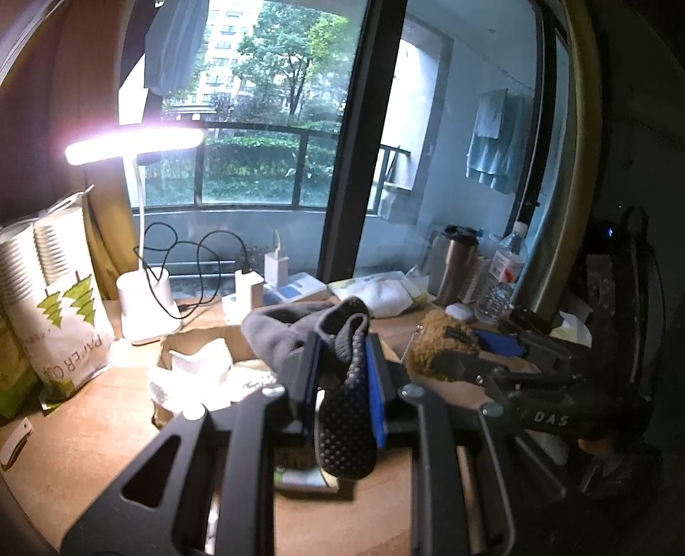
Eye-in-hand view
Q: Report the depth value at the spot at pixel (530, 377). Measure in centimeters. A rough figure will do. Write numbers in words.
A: Twelve centimetres
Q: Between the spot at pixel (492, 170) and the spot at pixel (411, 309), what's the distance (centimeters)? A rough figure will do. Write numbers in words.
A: One hundred fifty-seven centimetres
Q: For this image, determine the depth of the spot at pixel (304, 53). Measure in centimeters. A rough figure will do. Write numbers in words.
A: Forty centimetres
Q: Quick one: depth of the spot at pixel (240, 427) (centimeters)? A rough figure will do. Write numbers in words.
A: Six centimetres
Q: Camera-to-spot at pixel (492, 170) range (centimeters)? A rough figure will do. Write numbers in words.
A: One hundred fifty centimetres
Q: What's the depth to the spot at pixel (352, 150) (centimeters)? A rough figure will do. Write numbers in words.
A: Fifty centimetres
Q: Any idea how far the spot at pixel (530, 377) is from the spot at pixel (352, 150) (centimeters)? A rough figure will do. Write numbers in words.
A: Fifty-one centimetres
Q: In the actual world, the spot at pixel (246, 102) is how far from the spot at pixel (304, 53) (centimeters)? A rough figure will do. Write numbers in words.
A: Seventeen centimetres
